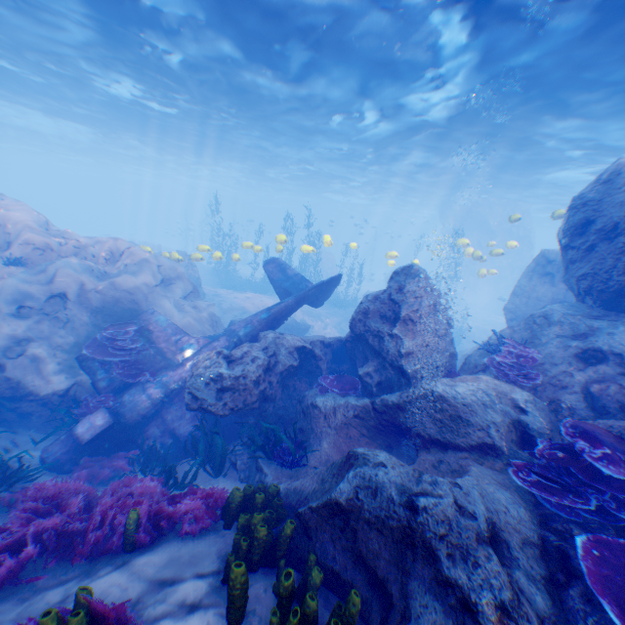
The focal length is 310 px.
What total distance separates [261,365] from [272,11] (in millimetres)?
11816

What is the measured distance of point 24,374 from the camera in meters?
8.43

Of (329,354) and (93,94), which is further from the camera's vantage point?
(93,94)

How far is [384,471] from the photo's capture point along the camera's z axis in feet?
13.2

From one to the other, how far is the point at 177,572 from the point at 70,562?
5.82 feet

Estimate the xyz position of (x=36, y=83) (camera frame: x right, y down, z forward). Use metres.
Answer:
(-17.81, -14.78, 20.17)

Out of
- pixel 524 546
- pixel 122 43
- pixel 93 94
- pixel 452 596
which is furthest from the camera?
pixel 93 94

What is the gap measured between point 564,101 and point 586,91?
966mm

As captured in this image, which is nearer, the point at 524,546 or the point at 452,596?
the point at 452,596

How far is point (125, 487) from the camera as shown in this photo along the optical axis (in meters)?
6.30

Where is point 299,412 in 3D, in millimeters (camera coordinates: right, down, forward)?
(-337, 2559, 7988)

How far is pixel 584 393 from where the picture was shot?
19.5ft

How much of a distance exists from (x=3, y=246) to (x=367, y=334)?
13639 millimetres

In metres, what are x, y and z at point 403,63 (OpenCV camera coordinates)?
(3.64, -9.92, 12.47)

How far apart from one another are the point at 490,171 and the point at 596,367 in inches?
960

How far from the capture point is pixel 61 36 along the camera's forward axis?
14070mm

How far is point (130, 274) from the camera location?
1117 centimetres

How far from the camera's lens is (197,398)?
23.5 feet

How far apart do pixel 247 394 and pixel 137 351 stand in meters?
3.99

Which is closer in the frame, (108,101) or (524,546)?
(524,546)

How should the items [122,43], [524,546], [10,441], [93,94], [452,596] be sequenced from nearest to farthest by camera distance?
[452,596], [524,546], [10,441], [122,43], [93,94]

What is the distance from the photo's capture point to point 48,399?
8.77m

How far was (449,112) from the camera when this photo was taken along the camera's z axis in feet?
52.8
